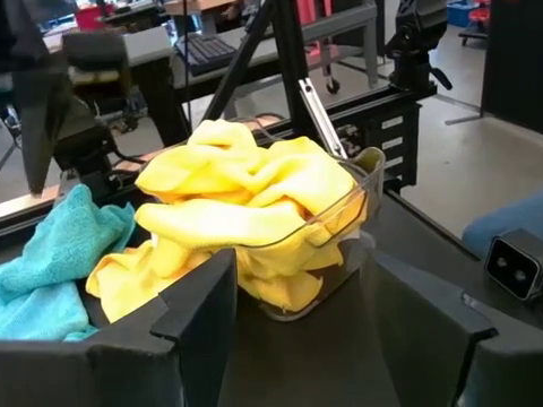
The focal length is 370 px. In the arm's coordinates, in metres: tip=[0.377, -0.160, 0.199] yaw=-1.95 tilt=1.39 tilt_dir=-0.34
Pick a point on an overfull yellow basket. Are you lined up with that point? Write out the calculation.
Overfull yellow basket: at (362, 192)
Going straight down, the gripper lands: below the picture
Gap right in the picture ≈ 0.053 m
Gap up in the picture ≈ 0.194 m
Picture right, in the arm's axes = (cos(yaw), sin(yaw)) = (cos(-1.95), sin(-1.95)) = (-0.370, -0.929)
Picture up, in the arm's axes = (-sin(yaw), cos(yaw)) = (0.929, -0.370)
Move = gap right × picture right + gap up × picture up = 0.053 × (-0.370, -0.929) + 0.194 × (0.929, -0.370) = (0.161, -0.121) m
Target = tip + move = (0.377, -0.160) + (0.161, -0.121) = (0.538, -0.281) m
Length of the move = √(0.161² + (-0.121)²) = 0.201 m
Lined up (within 0.02 m)? 0.201 ≥ 0.02, so no
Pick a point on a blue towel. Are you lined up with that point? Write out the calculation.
Blue towel: at (41, 271)
Going straight down, the gripper lands: below the picture
Gap right in the picture ≈ -0.308 m
Gap up in the picture ≈ 0.235 m
Picture right, in the arm's axes = (cos(yaw), sin(yaw)) = (cos(-1.95), sin(-1.95)) = (-0.370, -0.929)
Picture up, in the arm's axes = (-sin(yaw), cos(yaw)) = (0.929, -0.370)
Move = gap right × picture right + gap up × picture up = -0.308 × (-0.370, -0.929) + 0.235 × (0.929, -0.370) = (0.332, 0.199) m
Target = tip + move = (0.377, -0.160) + (0.332, 0.199) = (0.709, 0.039) m
Length of the move = √(0.332² + 0.199²) = 0.387 m
Lined up (within 0.02 m)? 0.387 ≥ 0.02, so no
